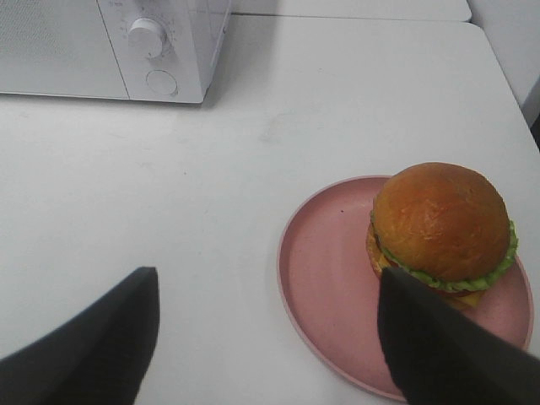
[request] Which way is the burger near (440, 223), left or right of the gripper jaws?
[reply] right
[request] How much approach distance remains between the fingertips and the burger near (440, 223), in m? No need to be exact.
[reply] about 0.15 m
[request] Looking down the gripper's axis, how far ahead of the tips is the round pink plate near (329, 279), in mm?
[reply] about 219 mm
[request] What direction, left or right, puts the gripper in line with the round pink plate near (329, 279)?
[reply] right
